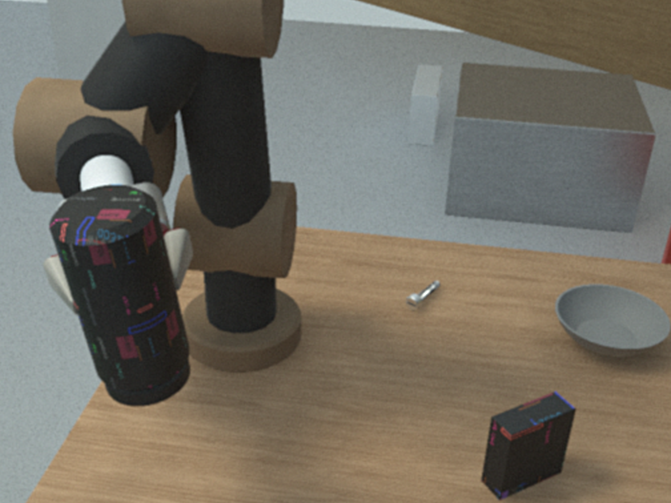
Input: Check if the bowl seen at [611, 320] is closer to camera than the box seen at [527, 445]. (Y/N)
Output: N
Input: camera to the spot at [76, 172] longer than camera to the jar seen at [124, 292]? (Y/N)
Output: Y
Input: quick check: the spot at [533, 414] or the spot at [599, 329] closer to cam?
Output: spot at [533, 414]
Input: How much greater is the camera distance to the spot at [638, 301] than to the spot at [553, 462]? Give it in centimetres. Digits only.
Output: 22.3
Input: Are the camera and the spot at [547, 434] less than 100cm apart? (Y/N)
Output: Y
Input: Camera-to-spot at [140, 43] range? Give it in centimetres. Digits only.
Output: 68.7
